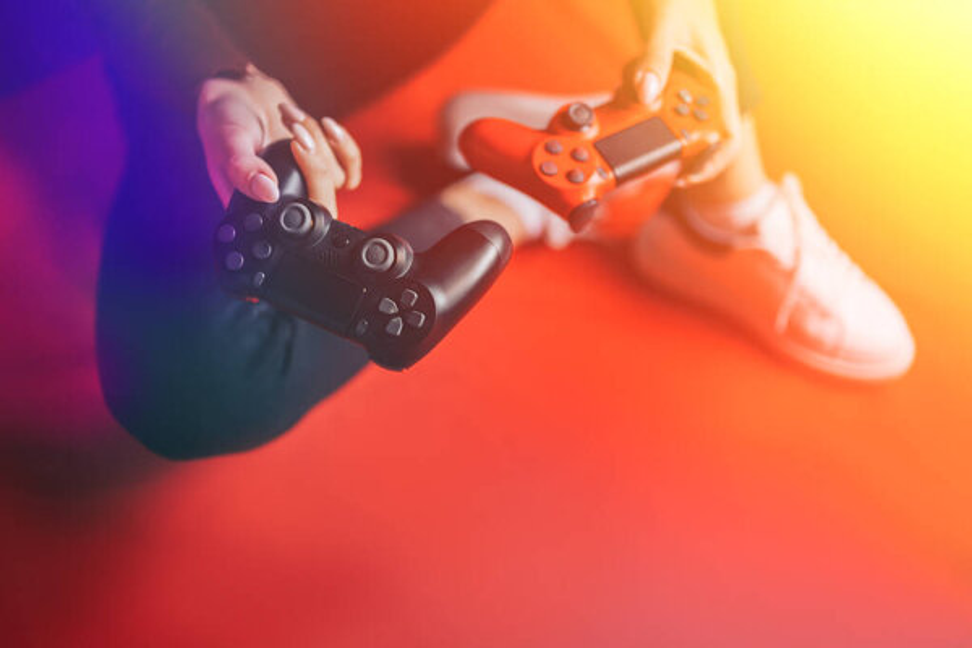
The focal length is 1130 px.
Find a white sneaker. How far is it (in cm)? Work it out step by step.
Location: (783, 285)
Opposite edges: (650, 221), (912, 350)
Apparent size = sqrt((912 - 650)^2 + (350 - 221)^2) = 292 px
Actual size ≈ 21.5 cm
Distance = focal length * actual size / apparent size = 1130 * 21.5 / 292 = 83.2 cm
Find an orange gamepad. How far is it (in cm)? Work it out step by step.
Location: (605, 149)
Opposite edges: (475, 169), (721, 123)
Apparent size = sqrt((721 - 475)^2 + (169 - 123)^2) = 250 px
Actual size ≈ 15.7 cm
Distance = focal length * actual size / apparent size = 1130 * 15.7 / 250 = 71.0 cm
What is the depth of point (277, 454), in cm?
73.1
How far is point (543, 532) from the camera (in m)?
0.729
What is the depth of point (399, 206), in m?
0.744
